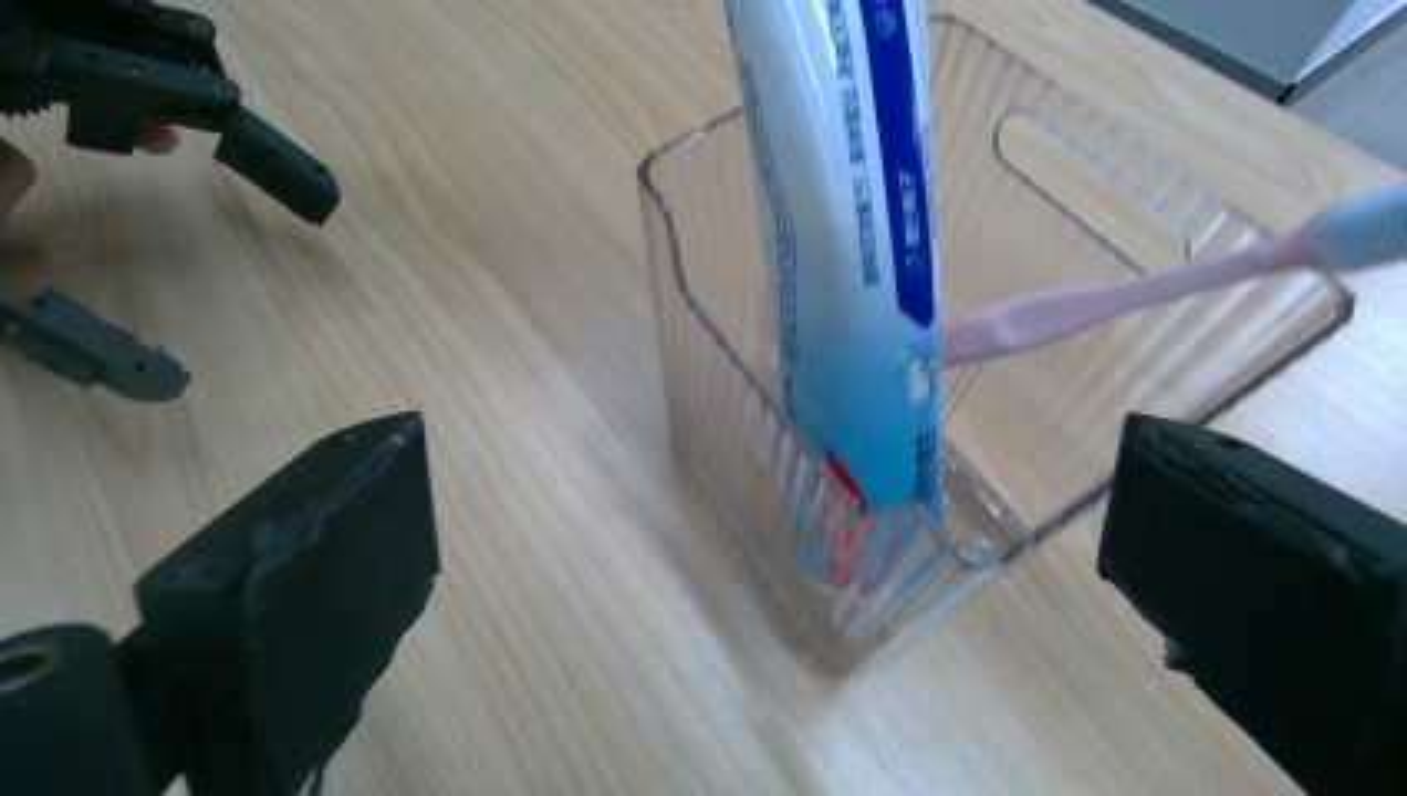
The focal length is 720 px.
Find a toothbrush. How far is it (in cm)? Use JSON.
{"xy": [1352, 240], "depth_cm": 12.4}
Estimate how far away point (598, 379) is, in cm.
25.4
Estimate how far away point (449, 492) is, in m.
0.229
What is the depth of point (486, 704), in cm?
19.4
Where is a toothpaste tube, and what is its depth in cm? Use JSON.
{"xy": [834, 58], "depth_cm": 14.0}
